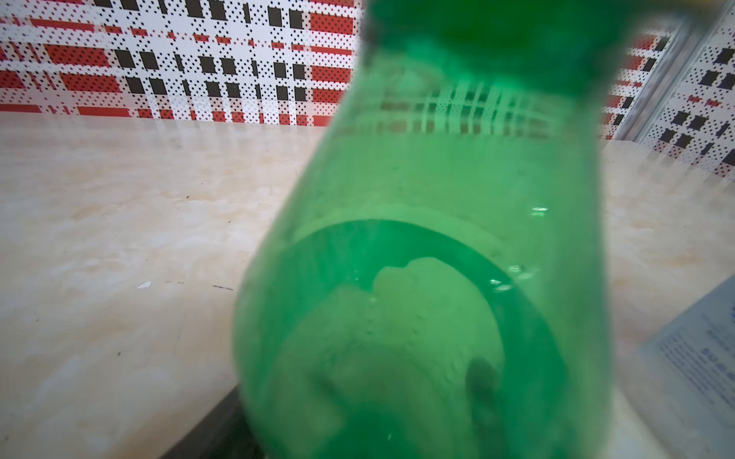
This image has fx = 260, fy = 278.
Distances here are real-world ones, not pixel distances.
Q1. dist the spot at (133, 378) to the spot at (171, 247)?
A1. around 9.4 cm

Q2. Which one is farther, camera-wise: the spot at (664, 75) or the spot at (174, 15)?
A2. the spot at (664, 75)

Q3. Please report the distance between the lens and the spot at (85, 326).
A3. around 14.1 cm

